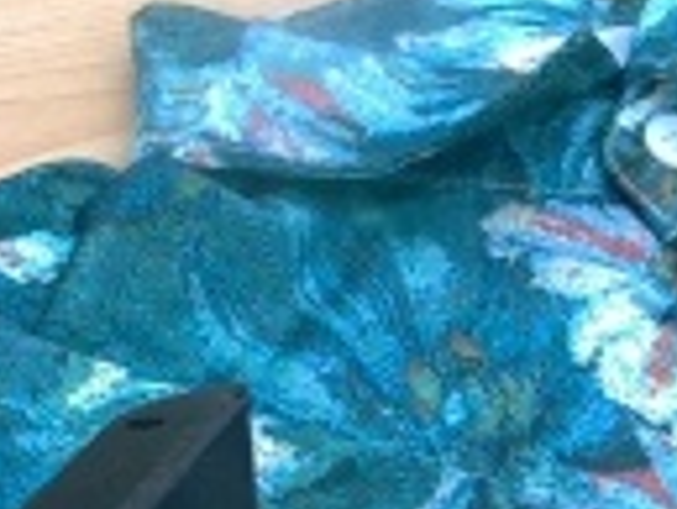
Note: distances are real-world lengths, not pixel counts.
How far is the spot at pixel 459,254 away from the spot at pixel 181,170?
=> 47mm
Distance between the spot at pixel 128,285 and the spot at pixel 380,233 please
=> 42mm
Measure how far the spot at pixel 506,495 and the spot at pixel 112,464 are from each other.
=> 84mm
Report the depth difference of the spot at pixel 128,285 with respect to the spot at pixel 506,495.
=> 26mm
What is the distance between the camera and the spot at pixel 181,170?
=> 192mm
Tell me: the spot at pixel 459,254 or the spot at pixel 112,464, which is nearer the camera?
=> the spot at pixel 112,464
